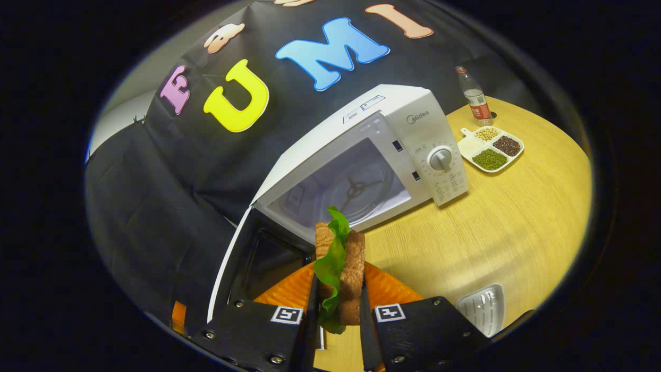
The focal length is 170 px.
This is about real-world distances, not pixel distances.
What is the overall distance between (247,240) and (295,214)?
0.489 feet

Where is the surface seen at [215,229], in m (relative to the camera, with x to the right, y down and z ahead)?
(-0.710, 0.294, 0.845)

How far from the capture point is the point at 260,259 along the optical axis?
25.5 cm

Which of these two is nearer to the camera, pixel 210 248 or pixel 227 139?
pixel 227 139

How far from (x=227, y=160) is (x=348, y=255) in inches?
30.55

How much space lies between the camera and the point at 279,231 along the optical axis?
0.35 metres

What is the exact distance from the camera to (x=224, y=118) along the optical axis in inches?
22.18

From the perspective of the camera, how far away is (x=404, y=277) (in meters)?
0.24

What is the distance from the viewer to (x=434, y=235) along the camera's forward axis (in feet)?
0.86

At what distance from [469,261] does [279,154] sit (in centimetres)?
70.1

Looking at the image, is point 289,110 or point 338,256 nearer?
point 338,256

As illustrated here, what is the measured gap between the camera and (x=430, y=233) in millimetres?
271

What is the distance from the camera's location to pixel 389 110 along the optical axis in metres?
0.19

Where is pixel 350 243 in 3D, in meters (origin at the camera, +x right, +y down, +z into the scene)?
(0.015, 0.048, 0.118)

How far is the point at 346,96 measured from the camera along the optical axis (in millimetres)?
509

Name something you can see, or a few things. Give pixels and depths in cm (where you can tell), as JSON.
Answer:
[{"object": "white microwave oven", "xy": [366, 151]}, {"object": "bottle", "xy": [475, 98]}, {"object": "desk", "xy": [525, 230]}, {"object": "green lettuce leaf", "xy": [332, 265], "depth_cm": 10.2}]

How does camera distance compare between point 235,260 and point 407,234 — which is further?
point 407,234

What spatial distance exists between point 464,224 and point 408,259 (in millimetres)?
127
